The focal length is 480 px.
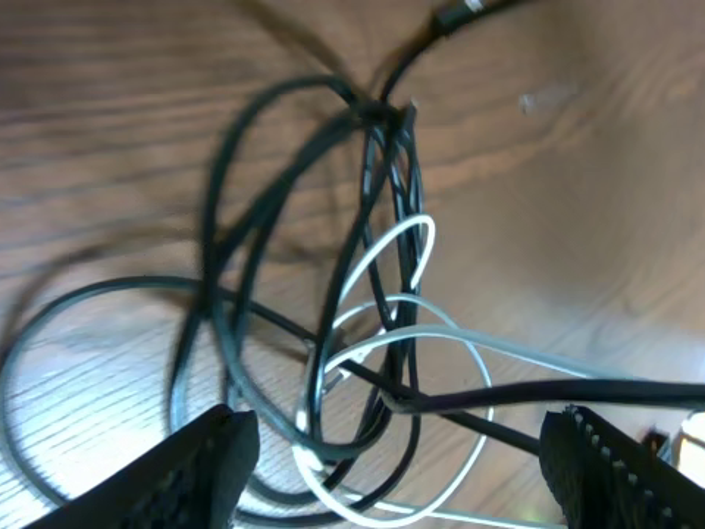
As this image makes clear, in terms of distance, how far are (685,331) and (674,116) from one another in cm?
28.5

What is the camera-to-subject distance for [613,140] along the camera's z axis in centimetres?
42.5

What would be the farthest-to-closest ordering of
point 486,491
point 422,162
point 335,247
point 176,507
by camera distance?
point 486,491, point 422,162, point 335,247, point 176,507

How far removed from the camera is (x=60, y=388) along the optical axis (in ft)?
0.632

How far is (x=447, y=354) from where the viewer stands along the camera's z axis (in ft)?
1.047

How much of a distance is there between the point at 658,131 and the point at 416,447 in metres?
0.428

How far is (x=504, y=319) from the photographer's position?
354 mm

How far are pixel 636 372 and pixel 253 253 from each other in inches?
19.03

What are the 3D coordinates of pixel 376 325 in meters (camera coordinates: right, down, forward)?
(0.015, 0.036, 0.281)

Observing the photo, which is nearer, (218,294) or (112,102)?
(112,102)

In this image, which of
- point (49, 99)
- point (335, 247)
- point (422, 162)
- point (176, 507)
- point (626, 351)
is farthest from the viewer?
point (626, 351)

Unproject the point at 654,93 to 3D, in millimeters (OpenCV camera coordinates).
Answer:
(317, -180, 468)

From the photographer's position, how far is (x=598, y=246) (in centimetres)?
42.8

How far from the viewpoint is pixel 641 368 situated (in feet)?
1.705

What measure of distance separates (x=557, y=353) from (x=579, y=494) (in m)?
0.356

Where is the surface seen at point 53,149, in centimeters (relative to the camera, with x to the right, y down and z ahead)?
(-10.8, -4.2, 18.4)

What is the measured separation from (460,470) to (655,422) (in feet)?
1.259

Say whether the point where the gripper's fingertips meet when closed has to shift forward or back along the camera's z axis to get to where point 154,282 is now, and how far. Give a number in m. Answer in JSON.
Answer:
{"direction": "forward", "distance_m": 0.112}

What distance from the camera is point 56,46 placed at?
18.1 centimetres

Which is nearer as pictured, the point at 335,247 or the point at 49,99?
the point at 49,99

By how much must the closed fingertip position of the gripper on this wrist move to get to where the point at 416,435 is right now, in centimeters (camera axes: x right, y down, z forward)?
(3.3, 7.7, 21.2)

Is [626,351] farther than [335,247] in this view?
Yes

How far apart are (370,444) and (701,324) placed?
615mm

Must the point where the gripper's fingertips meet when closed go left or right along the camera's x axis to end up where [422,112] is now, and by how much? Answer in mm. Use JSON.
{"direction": "right", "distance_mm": 33}

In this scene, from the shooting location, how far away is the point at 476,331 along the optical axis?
0.335 metres

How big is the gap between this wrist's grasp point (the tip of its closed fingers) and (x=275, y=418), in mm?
145

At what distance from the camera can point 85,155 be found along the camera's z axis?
0.621ft
